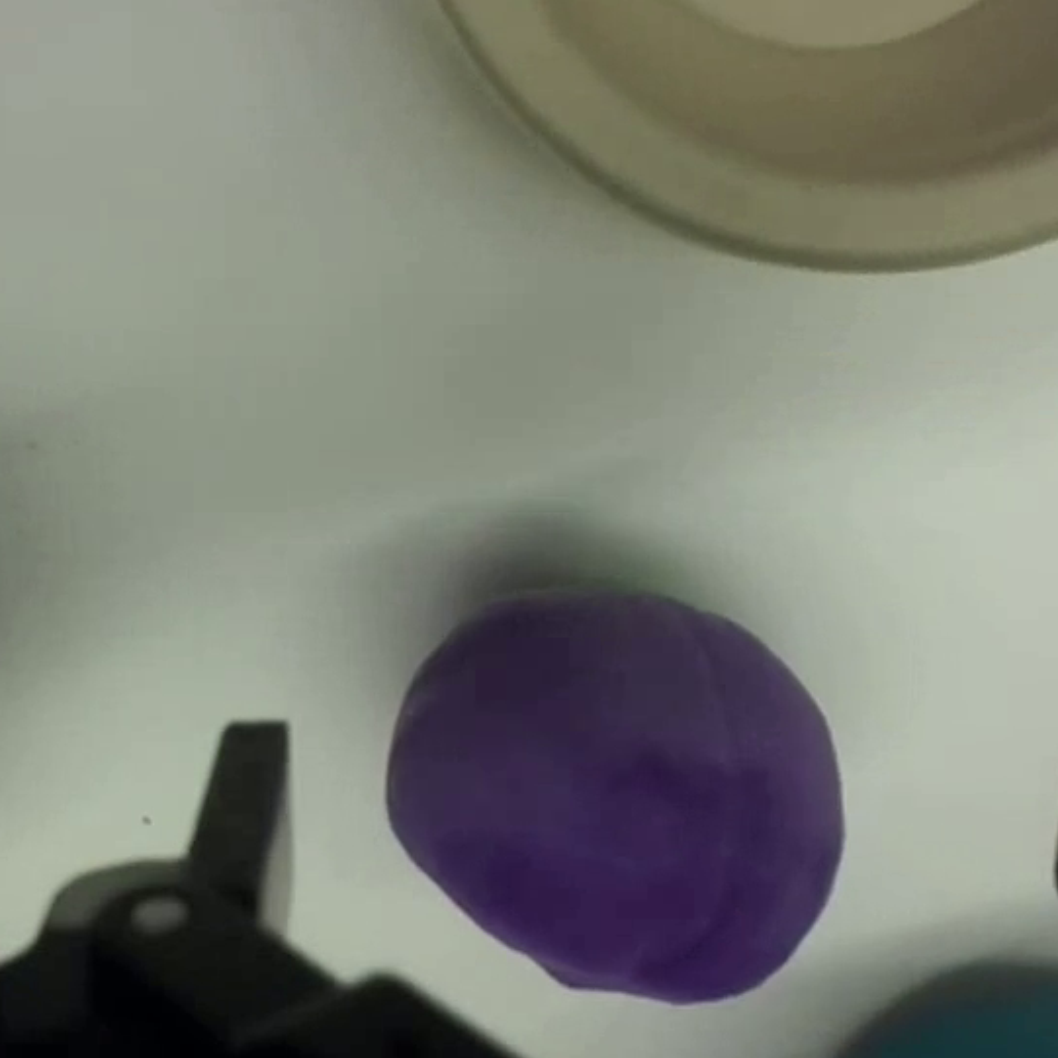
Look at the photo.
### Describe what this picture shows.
A rounded purple object sits on a pale surface near a black gripper finger, with part of a beige round dish at the top right and a dark teal object at the bottom right corner.

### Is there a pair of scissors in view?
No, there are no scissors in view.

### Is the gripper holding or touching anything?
No, the gripper doesn't appear to be holding or touching anything.

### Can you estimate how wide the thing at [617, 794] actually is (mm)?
75 mm or so.

